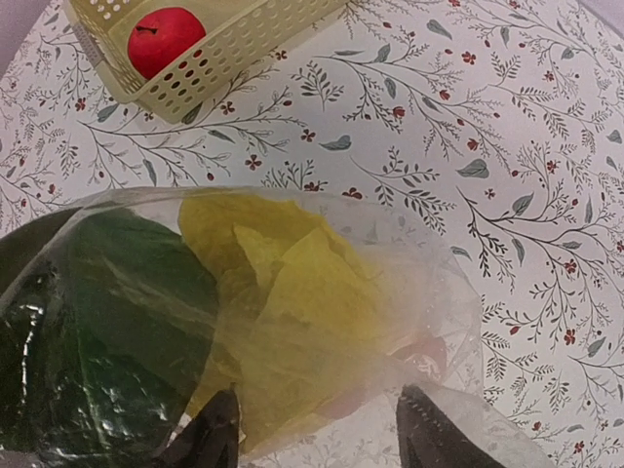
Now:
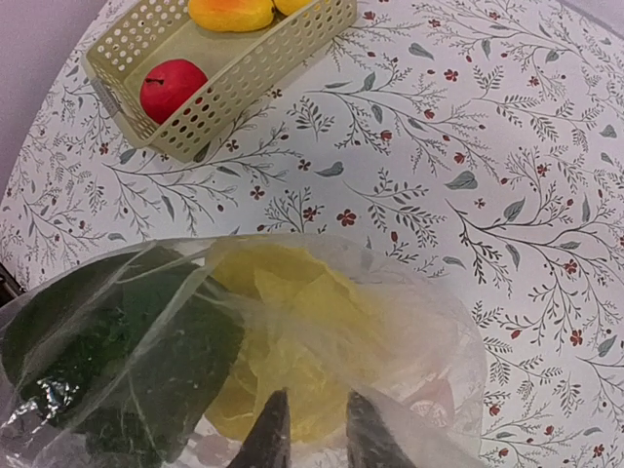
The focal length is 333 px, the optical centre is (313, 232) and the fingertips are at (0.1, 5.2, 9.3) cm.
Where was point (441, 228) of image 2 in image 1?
[450, 216]
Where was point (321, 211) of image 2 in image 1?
[324, 187]
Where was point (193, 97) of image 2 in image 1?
[191, 50]
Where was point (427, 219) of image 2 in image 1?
[436, 206]
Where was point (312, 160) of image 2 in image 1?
[317, 131]
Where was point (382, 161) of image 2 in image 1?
[393, 139]
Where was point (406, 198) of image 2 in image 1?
[416, 181]
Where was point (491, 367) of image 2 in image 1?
[489, 362]
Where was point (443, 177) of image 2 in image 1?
[455, 163]
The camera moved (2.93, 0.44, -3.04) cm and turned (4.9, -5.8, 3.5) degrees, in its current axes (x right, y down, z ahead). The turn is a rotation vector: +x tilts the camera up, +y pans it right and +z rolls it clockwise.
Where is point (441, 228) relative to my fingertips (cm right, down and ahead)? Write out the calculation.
Match in image 1: (450, 216)
Lens distortion: small
Corrected for the turn = (450, 216) rotated by (-4.9, 5.8, -3.5) degrees = (491, 235)
Disparity in x = 491 - 441 = 50 px
Pixels from centre = 491 - 313 = 178 px
Depth = (focal length * move right - pixels from centre * move ahead) / disparity = (333 * 2.93 - 178 * (-3.04)) / 50 = (975.69 - (-541.12)) / 50 = 1516.81 / 50 = 30.3 cm
Right of the camera ~ 12.2 cm
Down from the camera ~ -0.4 cm
Offset = (right, down, depth) - fingertips = (12.2, -0.4, 30.3) - (0.1, 5.2, 9.3) = (12.1, -5.6, 21.0) cm
If I closed now, would that point be between the fingertips? no
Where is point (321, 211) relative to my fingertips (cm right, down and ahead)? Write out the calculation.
Match in image 1: (324, 187)
Lens distortion: small
Corrected for the turn = (324, 187) rotated by (-4.9, 5.8, -3.5) degrees = (356, 214)
Disparity in x = 356 - 321 = 35 px
Pixels from centre = 356 - 313 = 43 px
Depth = (focal length * move right - pixels from centre * move ahead) / disparity = (333 * 2.93 - 43 * (-3.04)) / 35 = (975.69 - (-130.72)) / 35 = 1106.41 / 35 = 31.6 cm
Right of the camera = (x - centre x) * depth / focal length = (321 - 313) * 31.6 / 333 = 0.8 cm
Down from the camera = (y - centre y) * depth / focal length = (211 - 232) * 31.6 / 333 = -2.0 cm
Offset = (right, down, depth) - fingertips = (0.8, -2.0, 31.6) - (0.1, 5.2, 9.3) = (0.7, -7.2, 22.3) cm
If I closed now, would that point be between the fingertips? no
